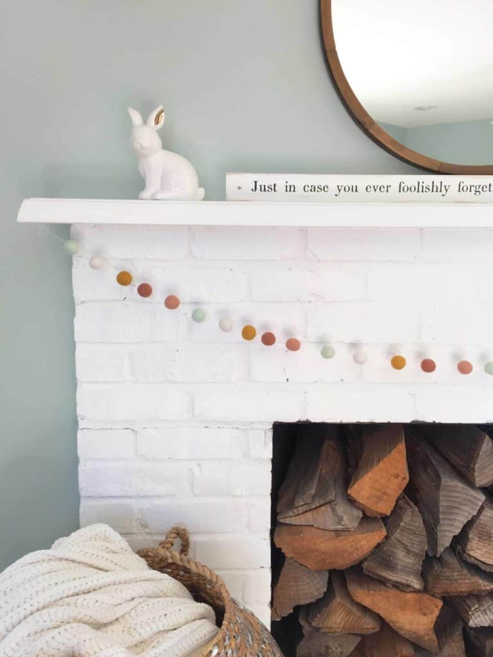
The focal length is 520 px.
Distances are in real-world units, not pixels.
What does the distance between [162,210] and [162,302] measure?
20cm

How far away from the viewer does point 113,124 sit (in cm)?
95

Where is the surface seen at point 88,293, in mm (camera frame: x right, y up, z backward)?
(-289, 64, -963)

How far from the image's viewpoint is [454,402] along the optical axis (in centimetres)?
99

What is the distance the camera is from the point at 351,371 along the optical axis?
980mm

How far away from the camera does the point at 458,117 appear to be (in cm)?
94

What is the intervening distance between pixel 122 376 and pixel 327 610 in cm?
61

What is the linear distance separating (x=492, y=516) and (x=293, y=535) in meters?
0.38

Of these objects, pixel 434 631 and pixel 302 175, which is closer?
pixel 302 175

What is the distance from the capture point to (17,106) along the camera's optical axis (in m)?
0.94

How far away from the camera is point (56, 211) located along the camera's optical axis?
0.82 meters

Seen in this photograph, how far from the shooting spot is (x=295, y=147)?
954 mm

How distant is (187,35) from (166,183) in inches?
11.0

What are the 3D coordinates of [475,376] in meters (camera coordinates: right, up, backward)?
(0.43, -0.09, -0.98)

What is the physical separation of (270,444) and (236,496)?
0.41 ft

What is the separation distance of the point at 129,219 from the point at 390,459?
65 cm

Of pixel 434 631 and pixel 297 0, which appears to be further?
pixel 434 631

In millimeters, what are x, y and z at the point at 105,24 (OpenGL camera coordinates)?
(-248, 534, -922)

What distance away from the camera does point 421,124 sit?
0.95m

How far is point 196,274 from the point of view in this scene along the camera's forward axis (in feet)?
3.14
